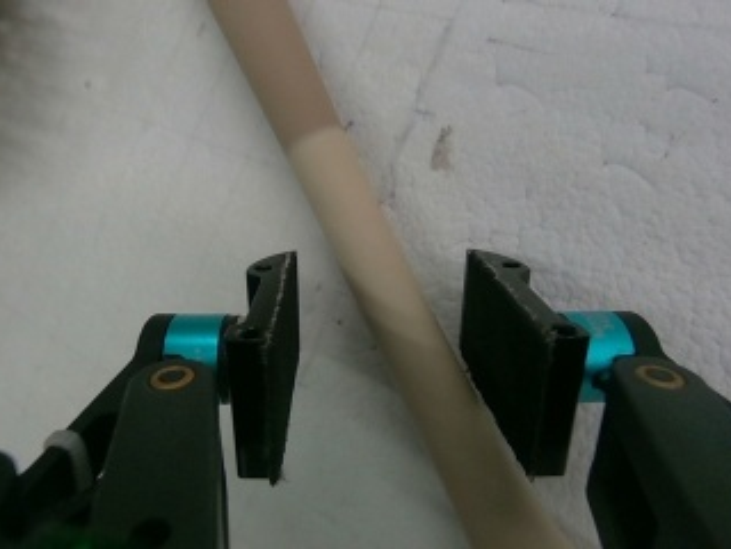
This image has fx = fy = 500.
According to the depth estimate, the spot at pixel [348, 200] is 12 cm from the camera.
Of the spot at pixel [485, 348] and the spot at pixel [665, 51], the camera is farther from the spot at pixel [665, 51].
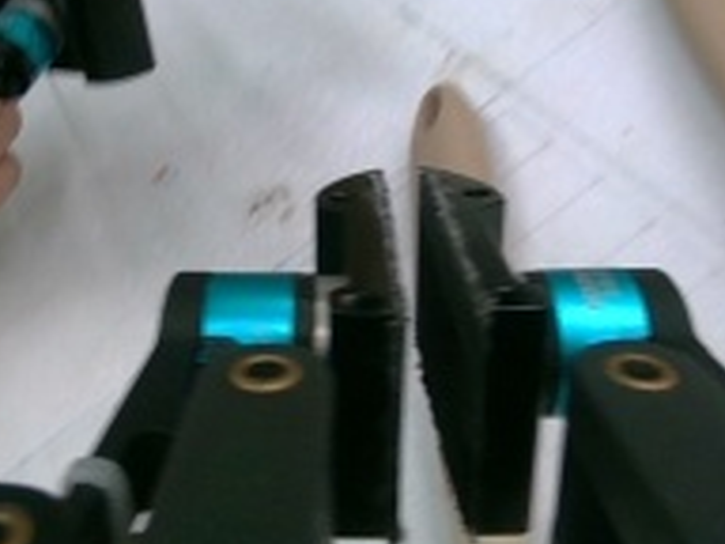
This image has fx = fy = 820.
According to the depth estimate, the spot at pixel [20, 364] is 27 cm from the camera.
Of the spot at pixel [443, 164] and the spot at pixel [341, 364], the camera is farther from the spot at pixel [443, 164].
